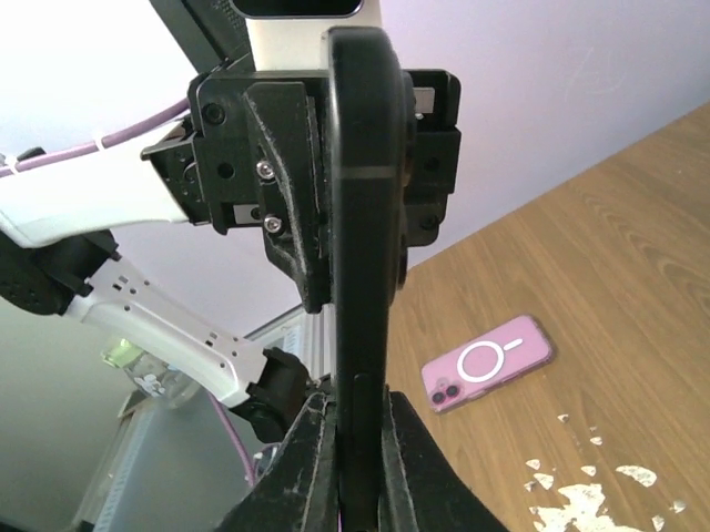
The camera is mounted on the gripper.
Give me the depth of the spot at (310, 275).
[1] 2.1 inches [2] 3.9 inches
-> 2
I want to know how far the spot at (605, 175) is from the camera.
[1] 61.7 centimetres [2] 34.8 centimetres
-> 1
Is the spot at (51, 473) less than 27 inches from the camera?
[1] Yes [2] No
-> 2
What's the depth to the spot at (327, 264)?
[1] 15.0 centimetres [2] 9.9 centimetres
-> 2
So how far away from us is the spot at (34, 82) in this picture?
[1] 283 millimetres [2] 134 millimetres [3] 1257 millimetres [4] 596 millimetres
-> 4
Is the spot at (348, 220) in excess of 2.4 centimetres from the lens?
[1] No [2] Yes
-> 2
